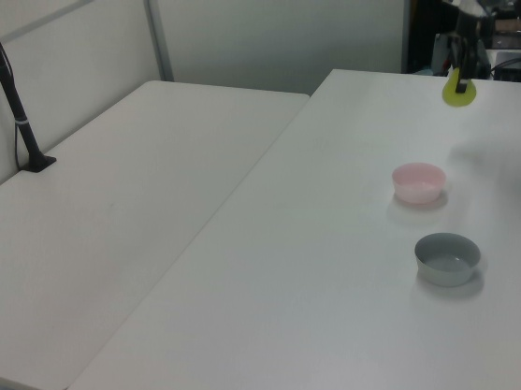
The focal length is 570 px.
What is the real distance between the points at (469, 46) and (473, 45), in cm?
1.0
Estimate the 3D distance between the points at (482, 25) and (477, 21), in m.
0.029
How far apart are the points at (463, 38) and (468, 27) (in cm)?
2.6
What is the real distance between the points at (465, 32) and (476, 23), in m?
0.028
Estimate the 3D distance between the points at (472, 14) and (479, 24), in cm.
3.0
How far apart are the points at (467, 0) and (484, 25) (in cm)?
6.8
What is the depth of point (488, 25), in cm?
122.4
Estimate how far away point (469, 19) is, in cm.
122.0
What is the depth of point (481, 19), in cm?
123.2
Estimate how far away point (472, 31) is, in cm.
122.6
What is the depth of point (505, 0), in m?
1.065
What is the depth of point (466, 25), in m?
1.227
